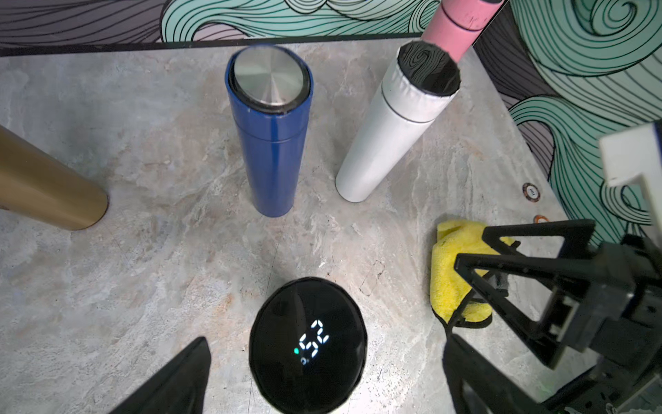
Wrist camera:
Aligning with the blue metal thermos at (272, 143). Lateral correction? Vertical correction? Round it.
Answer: left: 4 centimetres, up: 5 centimetres
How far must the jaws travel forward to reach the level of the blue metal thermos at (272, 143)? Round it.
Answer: 13 centimetres
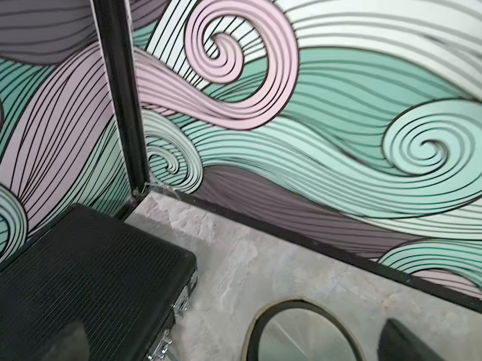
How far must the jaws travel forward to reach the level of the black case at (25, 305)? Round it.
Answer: 15 centimetres
